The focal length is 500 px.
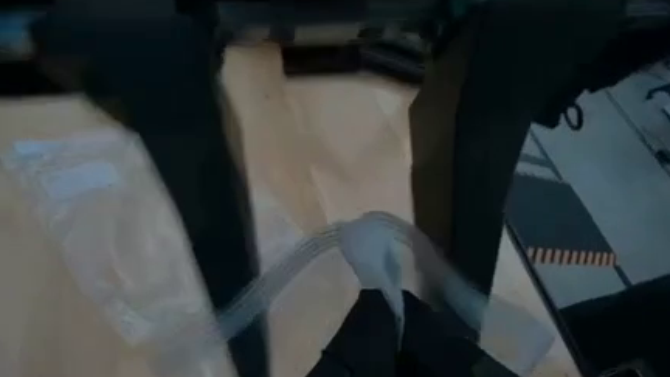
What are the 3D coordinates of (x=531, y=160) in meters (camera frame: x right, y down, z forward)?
(1.008, -0.141, 2.562)

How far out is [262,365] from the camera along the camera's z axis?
0.100 m

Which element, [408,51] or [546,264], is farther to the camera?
[546,264]

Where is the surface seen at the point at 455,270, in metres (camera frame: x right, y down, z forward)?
(0.024, 0.017, 0.101)

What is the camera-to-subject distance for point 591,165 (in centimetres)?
300.4

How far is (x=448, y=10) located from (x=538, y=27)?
2.4cm

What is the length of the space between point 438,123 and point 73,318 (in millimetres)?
244

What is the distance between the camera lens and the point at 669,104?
4.535 meters

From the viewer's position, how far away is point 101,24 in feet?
0.287

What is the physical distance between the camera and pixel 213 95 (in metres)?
0.094

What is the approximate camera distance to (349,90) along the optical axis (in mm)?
578

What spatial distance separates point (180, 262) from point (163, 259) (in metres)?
0.011

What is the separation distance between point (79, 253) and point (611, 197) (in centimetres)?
309.4

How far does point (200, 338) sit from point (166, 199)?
0.105 m

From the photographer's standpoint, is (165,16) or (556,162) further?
(556,162)

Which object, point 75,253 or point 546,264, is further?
point 546,264

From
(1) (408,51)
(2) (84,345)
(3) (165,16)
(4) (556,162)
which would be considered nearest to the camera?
(3) (165,16)

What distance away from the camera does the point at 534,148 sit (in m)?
2.679

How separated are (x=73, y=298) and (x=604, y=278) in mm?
2369

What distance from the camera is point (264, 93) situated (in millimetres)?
489

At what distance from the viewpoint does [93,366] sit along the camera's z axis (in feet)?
0.855

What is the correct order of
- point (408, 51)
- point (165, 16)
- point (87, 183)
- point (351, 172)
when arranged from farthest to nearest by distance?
point (408, 51), point (351, 172), point (87, 183), point (165, 16)

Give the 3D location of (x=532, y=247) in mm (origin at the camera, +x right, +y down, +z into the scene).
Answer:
(806, 241, 2009)
